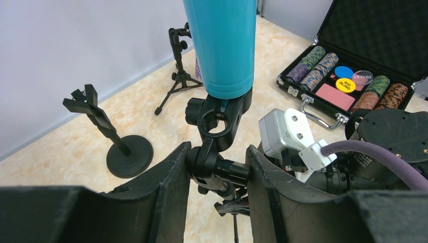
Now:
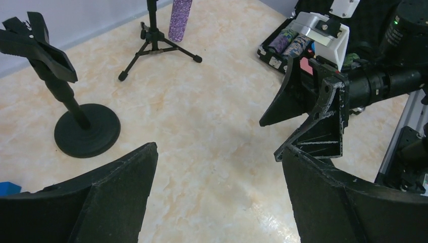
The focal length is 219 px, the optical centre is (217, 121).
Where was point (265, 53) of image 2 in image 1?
[283, 83]
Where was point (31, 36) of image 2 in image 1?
[85, 101]
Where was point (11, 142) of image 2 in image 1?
[80, 164]
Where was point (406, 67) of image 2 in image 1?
moved
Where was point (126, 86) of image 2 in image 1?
[160, 119]
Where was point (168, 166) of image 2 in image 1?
hidden
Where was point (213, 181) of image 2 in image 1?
hidden
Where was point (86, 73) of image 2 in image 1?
[131, 110]
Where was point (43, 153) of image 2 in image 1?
[98, 173]
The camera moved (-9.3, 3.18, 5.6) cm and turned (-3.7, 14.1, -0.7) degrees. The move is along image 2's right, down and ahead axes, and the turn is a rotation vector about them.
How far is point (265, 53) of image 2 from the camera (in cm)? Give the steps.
Same point in image 1: (283, 83)
Lens distortion: small
With the camera's turn undone = (283, 83) rotated by (3.7, -14.1, 0.7) degrees = (228, 71)
Shift in x = 228 - 265 = -37 px
Pixels from centre = 228 - 217 = 11 px
Depth = (focal length × move right - pixels from centre × move ahead) / shift = (219 × (-9.3) - 11 × 5.6) / (-37) = (-2036.7 - 61.6) / (-37) = -2098.3 / (-37) = 56.7 cm
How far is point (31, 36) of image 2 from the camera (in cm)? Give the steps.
Same point in image 1: (85, 101)
Lens distortion: small
With the camera's turn undone = (85, 101) rotated by (3.7, -14.1, 0.7) degrees = (-5, 78)
Shift in y = 78 - 36 = 42 px
Pixels from centre = 78 - 121 = -43 px
Depth = (focal length × move down - pixels from centre × move ahead) / shift = (219 × 3.18 - (-43) × 5.6) / 42 = (696.42 - (-240.8)) / 42 = 937.22 / 42 = 22.3 cm
